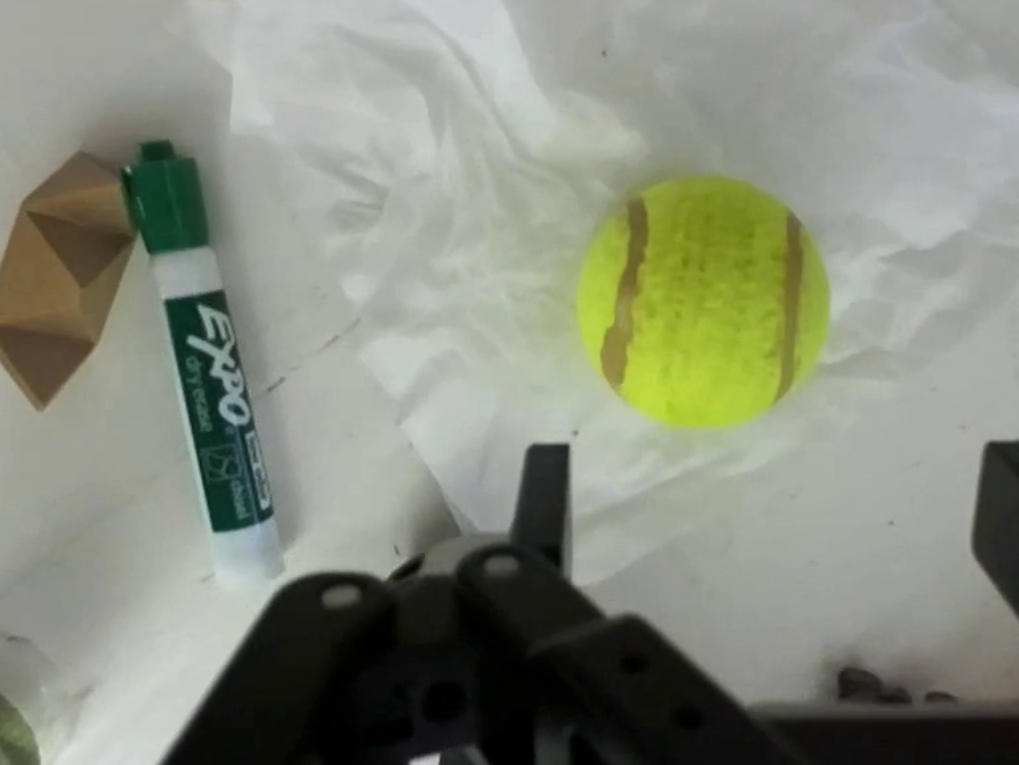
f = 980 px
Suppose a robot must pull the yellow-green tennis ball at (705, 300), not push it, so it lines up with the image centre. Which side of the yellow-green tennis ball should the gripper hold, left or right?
left
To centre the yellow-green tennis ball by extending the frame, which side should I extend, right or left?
right
